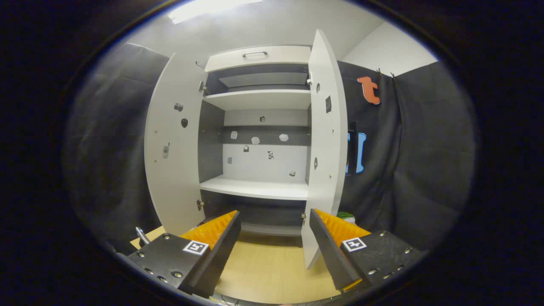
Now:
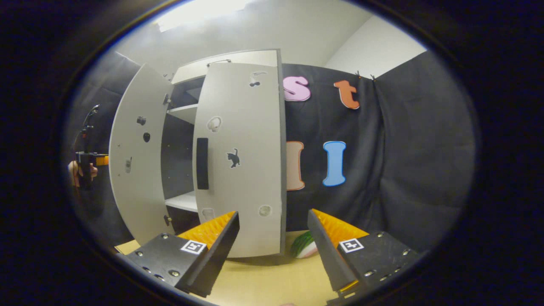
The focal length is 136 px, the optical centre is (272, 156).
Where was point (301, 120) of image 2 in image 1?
hidden
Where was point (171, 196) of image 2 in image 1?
[204, 180]
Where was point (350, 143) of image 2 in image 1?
[370, 135]
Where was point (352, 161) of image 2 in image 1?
[371, 152]
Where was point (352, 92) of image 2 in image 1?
[374, 88]
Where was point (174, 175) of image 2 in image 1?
[208, 160]
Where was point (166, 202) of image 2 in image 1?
[200, 186]
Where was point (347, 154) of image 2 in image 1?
[366, 145]
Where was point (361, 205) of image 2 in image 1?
[375, 195]
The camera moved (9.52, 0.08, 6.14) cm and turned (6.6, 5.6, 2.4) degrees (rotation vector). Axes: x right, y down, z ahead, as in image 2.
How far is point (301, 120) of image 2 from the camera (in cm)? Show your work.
In image 1: hidden, so can't triangulate
Depth by eye ≈ 80.5 cm
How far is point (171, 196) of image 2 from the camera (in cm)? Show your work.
In image 1: (204, 180)
Lens distortion: too large to triangulate
Depth by eye ≈ 49.1 cm
